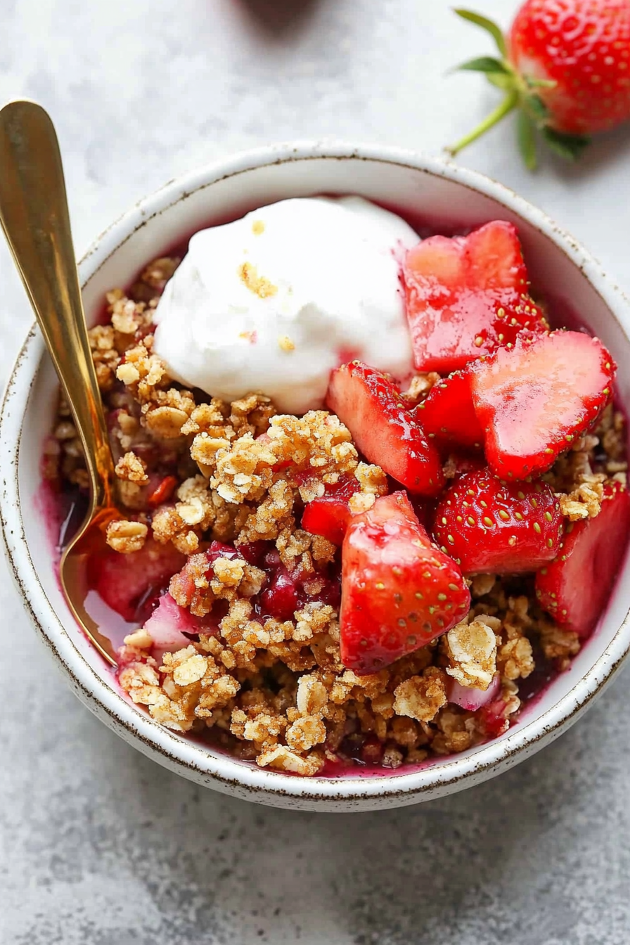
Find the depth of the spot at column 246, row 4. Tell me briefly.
About 0.329 metres.
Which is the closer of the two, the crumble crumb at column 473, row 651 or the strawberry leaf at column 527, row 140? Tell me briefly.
Looks like the crumble crumb.
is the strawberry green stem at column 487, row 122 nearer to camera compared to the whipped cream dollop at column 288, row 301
no
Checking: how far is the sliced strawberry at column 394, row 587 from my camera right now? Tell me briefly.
0.249 metres from the camera.
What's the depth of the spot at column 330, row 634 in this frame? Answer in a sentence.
The depth is 0.266 metres.
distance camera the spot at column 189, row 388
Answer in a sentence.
It's roughly 0.282 metres from the lens.
